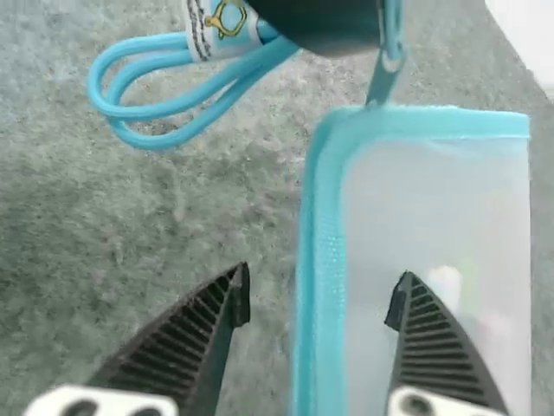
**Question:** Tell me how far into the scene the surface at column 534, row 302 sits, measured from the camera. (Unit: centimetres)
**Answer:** 27.8 centimetres

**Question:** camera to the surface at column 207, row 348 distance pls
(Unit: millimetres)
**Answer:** 93 millimetres

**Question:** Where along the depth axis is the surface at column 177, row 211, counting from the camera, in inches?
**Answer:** 7.9 inches

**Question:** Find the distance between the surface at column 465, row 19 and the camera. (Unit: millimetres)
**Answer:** 372 millimetres

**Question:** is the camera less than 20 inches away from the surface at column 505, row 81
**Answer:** yes

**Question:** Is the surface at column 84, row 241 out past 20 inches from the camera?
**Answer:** no

